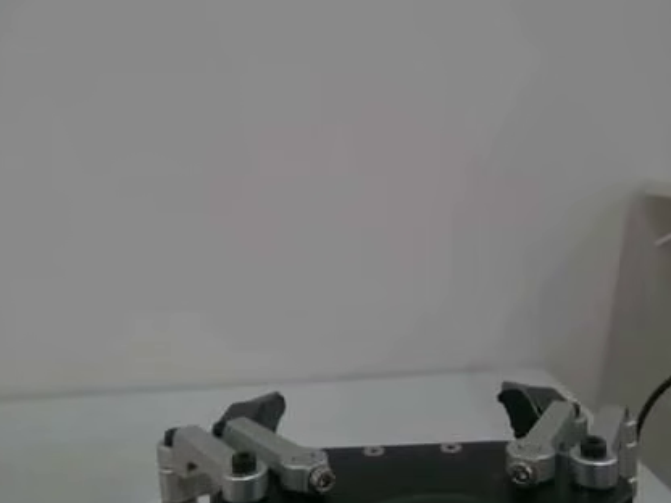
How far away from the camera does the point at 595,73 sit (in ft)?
1.811

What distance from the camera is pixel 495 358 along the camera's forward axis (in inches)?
24.49

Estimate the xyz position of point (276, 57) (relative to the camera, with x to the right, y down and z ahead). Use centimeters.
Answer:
(-5.8, -19.2, 53.8)

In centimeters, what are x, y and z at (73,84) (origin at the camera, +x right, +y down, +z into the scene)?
(-25.5, -16.2, 53.9)

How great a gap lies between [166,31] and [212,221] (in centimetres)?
18.9

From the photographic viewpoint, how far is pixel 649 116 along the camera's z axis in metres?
0.564

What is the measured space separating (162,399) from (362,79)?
407 millimetres

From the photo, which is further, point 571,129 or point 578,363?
point 578,363

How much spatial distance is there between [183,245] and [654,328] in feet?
1.821

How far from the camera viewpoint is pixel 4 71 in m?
0.535

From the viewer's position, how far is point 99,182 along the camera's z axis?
0.560m

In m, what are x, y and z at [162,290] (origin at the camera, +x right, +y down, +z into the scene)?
(-0.188, 0.044, 0.589)

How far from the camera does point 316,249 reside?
58.4 centimetres

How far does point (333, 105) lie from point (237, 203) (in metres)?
0.142

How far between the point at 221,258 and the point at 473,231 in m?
0.278

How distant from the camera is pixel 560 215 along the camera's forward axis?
0.586 meters

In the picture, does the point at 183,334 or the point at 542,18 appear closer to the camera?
the point at 542,18

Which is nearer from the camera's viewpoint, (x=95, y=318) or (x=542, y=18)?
(x=542, y=18)

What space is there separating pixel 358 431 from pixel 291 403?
0.311 ft

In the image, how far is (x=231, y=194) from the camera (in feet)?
1.862

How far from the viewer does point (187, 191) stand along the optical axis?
22.24 inches
